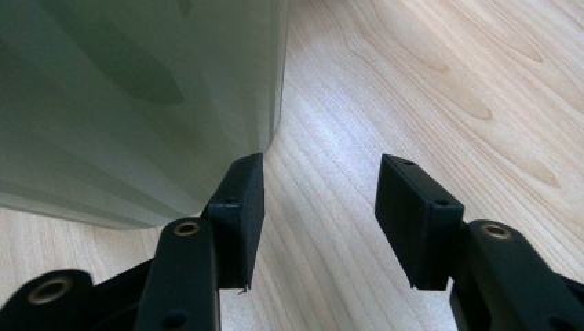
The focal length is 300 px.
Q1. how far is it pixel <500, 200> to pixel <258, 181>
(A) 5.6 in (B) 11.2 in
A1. A

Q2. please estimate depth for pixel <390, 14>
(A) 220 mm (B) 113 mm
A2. A

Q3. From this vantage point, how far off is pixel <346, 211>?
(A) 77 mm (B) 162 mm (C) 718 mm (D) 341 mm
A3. B

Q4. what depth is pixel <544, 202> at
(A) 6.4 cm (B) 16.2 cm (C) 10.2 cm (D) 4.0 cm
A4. B

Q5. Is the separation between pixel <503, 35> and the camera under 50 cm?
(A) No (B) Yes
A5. B

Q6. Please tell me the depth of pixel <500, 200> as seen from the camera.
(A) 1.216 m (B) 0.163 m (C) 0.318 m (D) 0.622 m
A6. B

